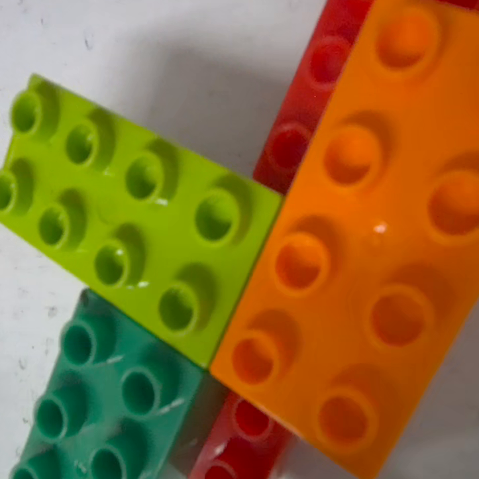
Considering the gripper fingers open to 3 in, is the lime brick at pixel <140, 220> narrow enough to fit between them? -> yes
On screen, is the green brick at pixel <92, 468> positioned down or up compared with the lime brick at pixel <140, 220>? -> down
